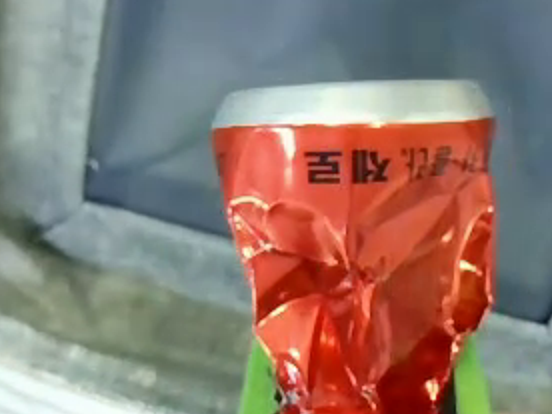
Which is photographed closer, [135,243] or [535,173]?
[535,173]

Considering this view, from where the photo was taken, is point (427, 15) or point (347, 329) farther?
point (427, 15)

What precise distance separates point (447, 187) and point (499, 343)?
0.22 metres

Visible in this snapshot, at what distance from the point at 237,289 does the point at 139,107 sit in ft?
0.29

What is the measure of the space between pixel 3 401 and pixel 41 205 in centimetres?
38.3

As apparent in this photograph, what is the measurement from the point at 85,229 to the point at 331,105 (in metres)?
0.22

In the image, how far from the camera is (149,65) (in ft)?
0.88

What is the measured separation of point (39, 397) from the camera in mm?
594

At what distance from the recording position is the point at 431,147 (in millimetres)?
105

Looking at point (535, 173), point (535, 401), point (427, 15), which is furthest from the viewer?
point (535, 401)

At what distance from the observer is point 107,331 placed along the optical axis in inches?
11.24

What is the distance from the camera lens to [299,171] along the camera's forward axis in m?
0.11

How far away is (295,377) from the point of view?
0.366 ft

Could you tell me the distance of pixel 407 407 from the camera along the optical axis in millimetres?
111

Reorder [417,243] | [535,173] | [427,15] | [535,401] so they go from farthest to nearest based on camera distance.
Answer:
[535,401]
[535,173]
[427,15]
[417,243]

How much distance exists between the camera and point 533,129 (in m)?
0.26

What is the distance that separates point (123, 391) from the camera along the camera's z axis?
0.851 feet

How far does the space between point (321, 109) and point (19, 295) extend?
0.700 feet

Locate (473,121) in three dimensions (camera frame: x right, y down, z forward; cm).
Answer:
(3.0, -1.3, 10.9)

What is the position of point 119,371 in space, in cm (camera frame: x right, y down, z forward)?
(-5.9, 6.1, 26.6)

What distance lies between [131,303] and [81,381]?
0.179 ft

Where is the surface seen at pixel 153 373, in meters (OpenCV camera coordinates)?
(-0.047, 0.063, 0.271)

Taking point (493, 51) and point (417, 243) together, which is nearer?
point (417, 243)
